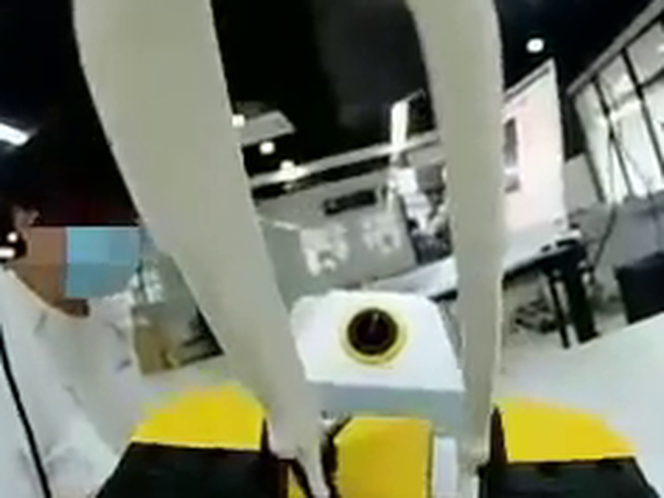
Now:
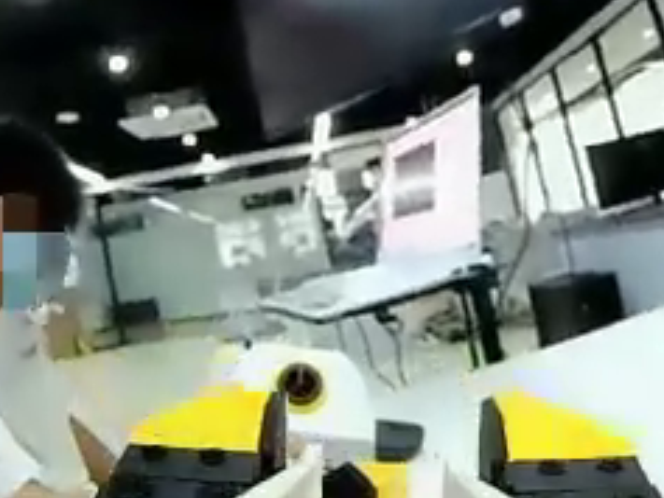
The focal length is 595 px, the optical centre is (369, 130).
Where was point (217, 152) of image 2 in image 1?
[296, 159]
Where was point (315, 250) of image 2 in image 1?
[400, 249]
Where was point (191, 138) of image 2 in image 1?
[269, 145]
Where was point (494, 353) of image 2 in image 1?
[586, 332]
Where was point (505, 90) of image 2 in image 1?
[580, 74]
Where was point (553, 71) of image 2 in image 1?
[625, 52]
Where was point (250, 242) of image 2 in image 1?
[335, 245]
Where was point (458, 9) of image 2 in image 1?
out of view
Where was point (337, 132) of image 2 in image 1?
[414, 129]
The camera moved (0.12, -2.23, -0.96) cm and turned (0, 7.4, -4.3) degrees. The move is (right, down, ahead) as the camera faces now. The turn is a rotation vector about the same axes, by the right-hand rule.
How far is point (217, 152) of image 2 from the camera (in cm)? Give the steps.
Same point in image 1: (296, 159)
Lens distortion: small
Without the rotation = (296, 159) rotated by (0, -7.4, 4.3) degrees = (214, 151)
Disparity in x = 214 - 217 = -3 px, too small to triangulate
Estimated depth ≈ 513.9 cm
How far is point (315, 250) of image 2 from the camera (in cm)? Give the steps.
Same point in image 1: (400, 249)
Lens distortion: small
Without the rotation = (400, 249) rotated by (0, -7.4, 4.3) degrees = (314, 248)
Disparity in y = 248 - 250 = -2 px, too small to triangulate
Estimated depth ≈ 492.1 cm
